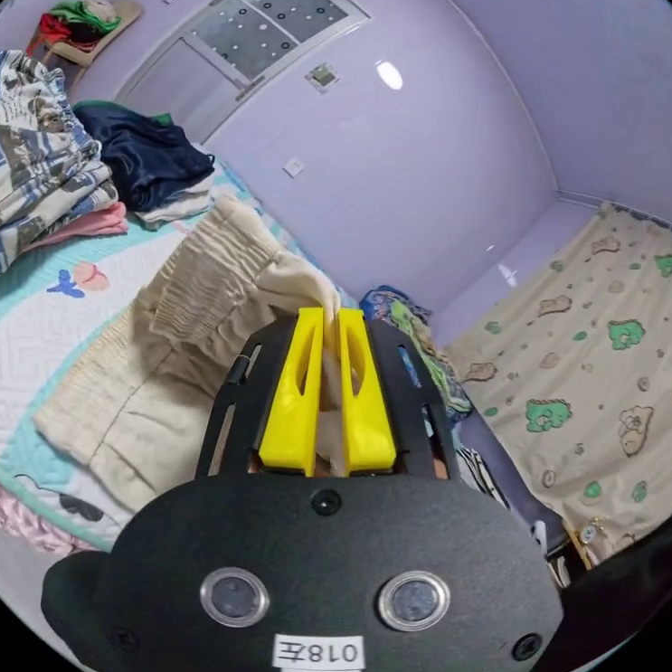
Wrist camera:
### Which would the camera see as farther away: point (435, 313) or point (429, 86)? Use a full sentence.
Comparing how far point (435, 313) and point (429, 86) are from the camera, the farther is point (435, 313).

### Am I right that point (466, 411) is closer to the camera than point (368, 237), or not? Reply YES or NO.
YES

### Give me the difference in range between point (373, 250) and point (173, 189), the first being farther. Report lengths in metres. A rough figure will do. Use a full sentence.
The camera's distance to point (373, 250) is greater than its distance to point (173, 189) by 1.3 m.

